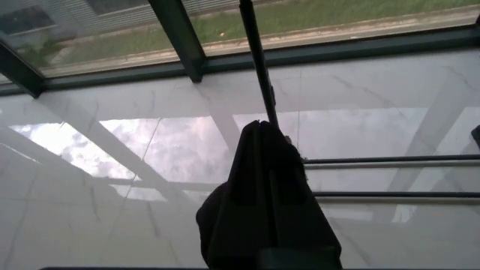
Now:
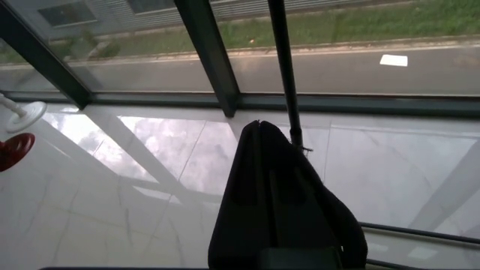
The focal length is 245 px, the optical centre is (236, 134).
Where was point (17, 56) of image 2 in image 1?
out of view
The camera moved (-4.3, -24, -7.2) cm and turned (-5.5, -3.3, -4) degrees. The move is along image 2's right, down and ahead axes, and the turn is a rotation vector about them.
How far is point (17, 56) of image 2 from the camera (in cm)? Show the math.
In image 1: out of view, so can't triangulate
Depth by eye ≈ 201.5 cm
